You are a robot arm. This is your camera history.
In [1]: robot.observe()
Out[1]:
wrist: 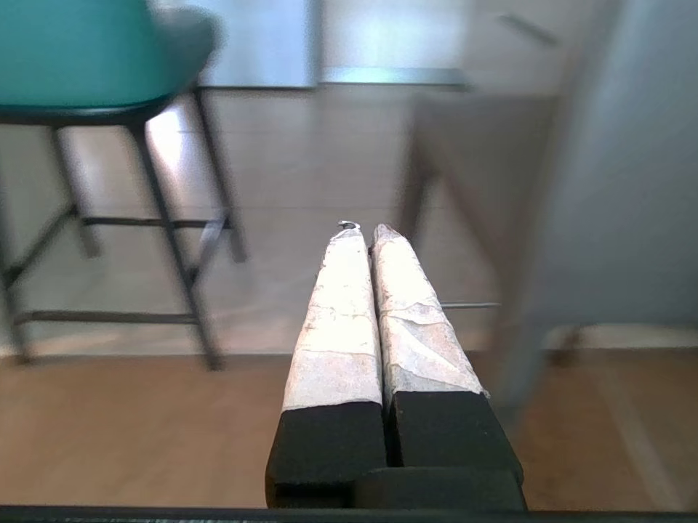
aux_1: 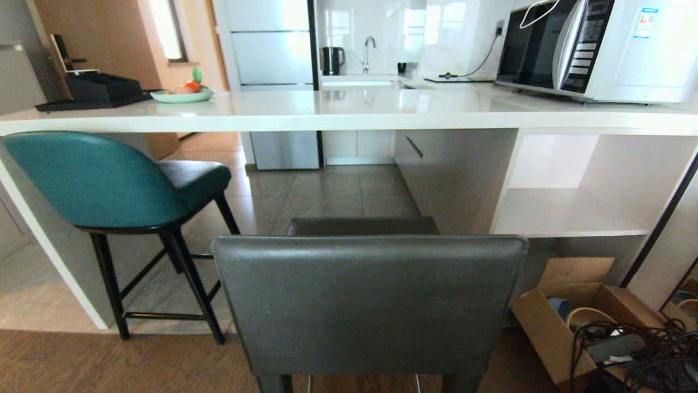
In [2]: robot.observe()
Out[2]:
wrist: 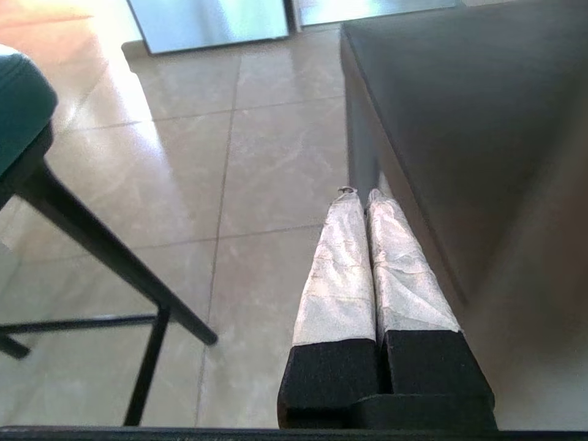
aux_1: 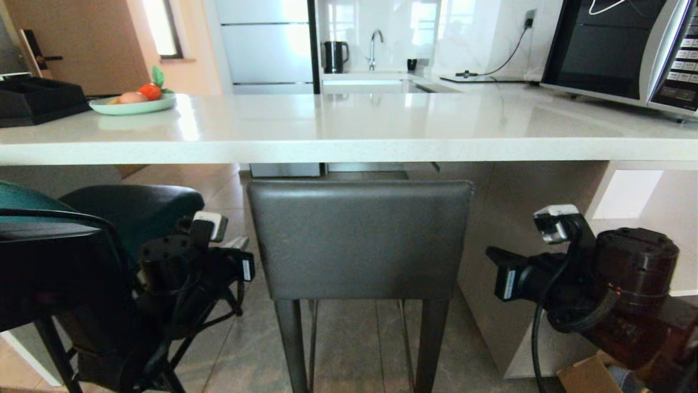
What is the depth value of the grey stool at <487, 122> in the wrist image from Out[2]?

~0.282 m

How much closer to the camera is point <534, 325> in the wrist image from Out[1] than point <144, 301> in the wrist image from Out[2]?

0.577 m

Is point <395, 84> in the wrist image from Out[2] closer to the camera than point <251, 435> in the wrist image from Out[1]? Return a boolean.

true

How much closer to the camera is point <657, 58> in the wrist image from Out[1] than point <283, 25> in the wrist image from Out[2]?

1.523 m

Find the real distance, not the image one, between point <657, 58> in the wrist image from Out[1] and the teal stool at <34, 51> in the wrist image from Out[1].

~0.662 m

